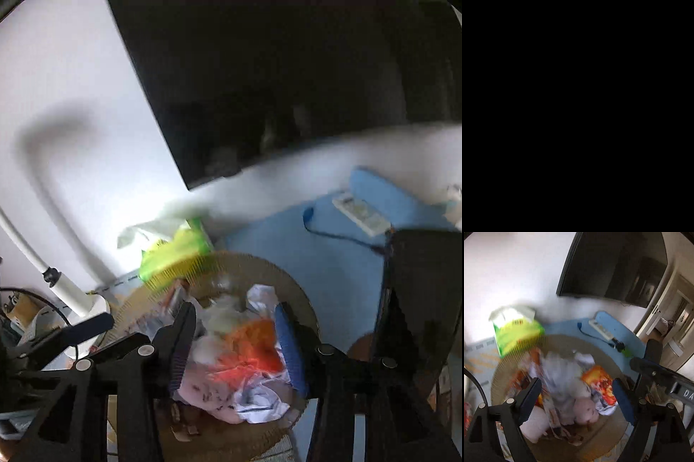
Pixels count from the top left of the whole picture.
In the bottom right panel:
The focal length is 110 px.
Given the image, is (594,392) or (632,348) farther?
(632,348)

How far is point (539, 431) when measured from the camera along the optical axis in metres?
0.11

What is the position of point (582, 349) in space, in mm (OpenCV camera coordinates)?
(8, 7, 248)

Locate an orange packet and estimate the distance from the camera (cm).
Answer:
[600, 382], 17.7 cm

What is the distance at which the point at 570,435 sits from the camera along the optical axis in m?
0.12

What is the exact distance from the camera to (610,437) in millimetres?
126

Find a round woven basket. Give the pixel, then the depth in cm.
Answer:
[510,366], 16.8 cm

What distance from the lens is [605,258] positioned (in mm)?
197

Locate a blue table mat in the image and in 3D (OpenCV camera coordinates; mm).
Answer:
(626, 333), at (191, -56, 404)

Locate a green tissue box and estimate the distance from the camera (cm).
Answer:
[515,333], 21.5 cm

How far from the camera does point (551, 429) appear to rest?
11.9cm

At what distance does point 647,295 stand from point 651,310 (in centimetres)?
101.5

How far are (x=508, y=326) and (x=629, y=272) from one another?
397 millimetres

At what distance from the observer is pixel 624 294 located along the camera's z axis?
360mm

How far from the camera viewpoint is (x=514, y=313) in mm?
212

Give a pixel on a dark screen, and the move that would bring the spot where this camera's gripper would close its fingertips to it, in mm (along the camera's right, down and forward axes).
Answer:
(612, 267), offset (97, -257, 101)

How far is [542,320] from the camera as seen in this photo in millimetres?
355

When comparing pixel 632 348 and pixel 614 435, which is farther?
pixel 632 348

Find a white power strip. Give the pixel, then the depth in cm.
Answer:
[601, 330], 44.3 cm

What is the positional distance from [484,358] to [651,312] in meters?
1.71

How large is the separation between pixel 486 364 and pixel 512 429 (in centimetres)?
23.7

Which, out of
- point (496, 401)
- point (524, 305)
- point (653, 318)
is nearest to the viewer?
point (496, 401)

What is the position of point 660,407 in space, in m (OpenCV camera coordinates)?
(0.065, 0.047, 0.058)
